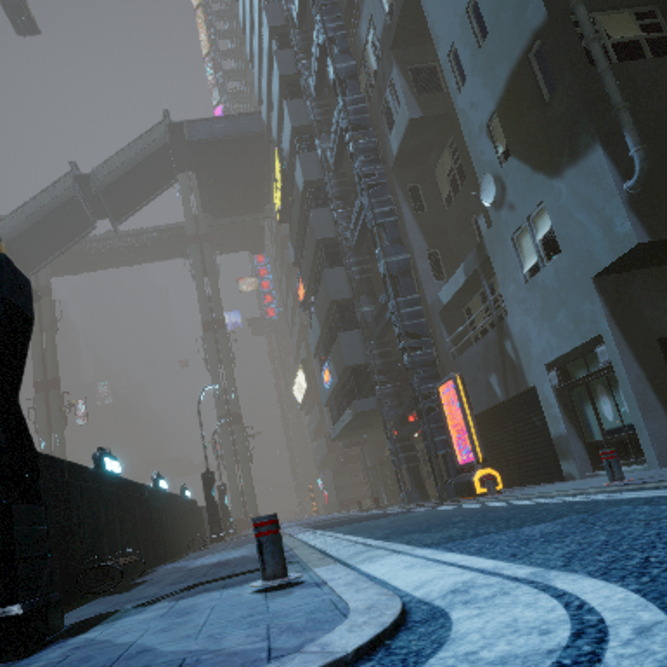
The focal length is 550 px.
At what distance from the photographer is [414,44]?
2140 centimetres

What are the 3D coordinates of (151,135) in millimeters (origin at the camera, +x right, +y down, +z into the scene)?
(-12619, -13442, 37987)

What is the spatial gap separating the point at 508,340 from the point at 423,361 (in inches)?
115

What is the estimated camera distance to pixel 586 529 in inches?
181

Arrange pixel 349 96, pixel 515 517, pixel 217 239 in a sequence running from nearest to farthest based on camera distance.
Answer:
pixel 515 517, pixel 349 96, pixel 217 239

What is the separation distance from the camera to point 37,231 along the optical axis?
1400 inches

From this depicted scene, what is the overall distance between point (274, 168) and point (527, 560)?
34127 millimetres

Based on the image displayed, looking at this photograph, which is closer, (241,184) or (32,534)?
(32,534)

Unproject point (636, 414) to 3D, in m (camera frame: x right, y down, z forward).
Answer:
(5.92, 1.65, 11.43)

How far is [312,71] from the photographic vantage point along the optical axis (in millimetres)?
25853

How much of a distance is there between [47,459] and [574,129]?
11600 mm

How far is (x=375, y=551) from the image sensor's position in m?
6.07

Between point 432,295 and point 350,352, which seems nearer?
point 432,295

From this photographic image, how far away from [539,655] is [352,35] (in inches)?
1170

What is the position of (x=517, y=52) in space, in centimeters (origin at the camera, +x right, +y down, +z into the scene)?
(413, -639, 1360)

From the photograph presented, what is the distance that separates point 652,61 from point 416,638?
529 inches

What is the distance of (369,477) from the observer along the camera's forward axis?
3737 centimetres

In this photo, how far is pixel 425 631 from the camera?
2.40 metres

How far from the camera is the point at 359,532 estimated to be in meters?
10.3

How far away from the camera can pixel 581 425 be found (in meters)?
13.9

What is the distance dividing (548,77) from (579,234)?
11.6 ft

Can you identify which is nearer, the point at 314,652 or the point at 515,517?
the point at 314,652

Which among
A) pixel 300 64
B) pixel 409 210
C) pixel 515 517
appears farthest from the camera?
pixel 300 64
